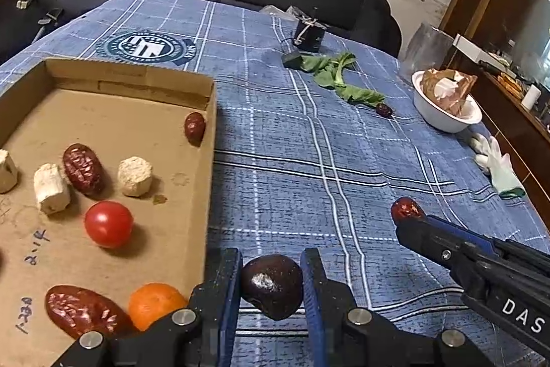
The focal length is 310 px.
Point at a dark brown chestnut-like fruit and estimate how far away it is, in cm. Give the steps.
Pixel: (271, 281)
Edge pixels: (255, 307), (291, 259)
Size in pixels = √((291 - 255)² + (307 - 259)²) = 60 px
True size ≈ 2.3 cm
Distance from the camera = focal length · true size / size in pixels = 310 · 2.3 / 60 = 11.9 cm
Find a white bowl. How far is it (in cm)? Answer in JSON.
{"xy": [434, 115], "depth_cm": 46.7}
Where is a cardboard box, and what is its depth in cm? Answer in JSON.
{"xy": [126, 111], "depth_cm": 28.5}
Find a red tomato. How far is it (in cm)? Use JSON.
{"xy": [109, 222], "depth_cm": 16.7}
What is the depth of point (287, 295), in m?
0.112
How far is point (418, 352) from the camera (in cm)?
6.6
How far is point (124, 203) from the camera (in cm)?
20.8
